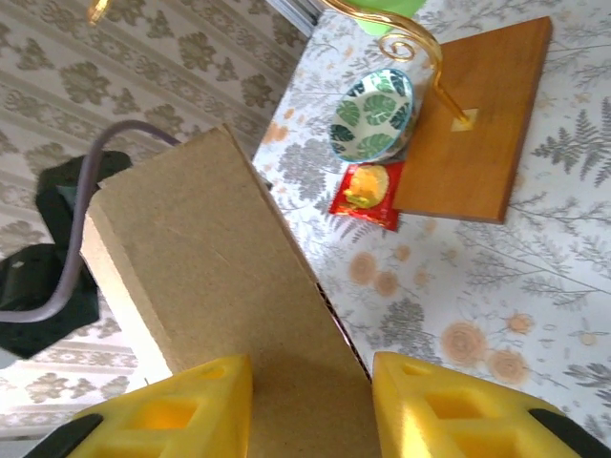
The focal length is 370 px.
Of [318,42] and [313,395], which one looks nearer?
[313,395]

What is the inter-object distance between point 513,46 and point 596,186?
17.0 centimetres

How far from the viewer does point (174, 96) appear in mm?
675

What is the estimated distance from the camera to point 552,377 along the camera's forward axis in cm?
29.2

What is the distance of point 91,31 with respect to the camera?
1.887ft

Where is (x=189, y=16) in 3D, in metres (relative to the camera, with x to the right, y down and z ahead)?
(-0.208, -0.371, 0.645)

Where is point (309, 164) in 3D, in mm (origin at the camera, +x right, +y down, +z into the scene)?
(2, -101, 590)

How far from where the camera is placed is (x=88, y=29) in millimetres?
572

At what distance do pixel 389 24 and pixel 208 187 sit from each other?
0.253 meters

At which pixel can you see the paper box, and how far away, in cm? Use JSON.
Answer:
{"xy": [210, 259], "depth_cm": 9.6}

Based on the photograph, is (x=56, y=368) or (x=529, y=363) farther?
(x=56, y=368)

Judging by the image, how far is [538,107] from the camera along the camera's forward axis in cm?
36.0

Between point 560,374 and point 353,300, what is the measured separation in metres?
0.219

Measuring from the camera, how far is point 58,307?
263mm

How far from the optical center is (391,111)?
0.478 m

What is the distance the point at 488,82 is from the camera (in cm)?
38.7

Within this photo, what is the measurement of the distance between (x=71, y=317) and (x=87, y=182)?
115mm

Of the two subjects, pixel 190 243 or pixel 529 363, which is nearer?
pixel 190 243
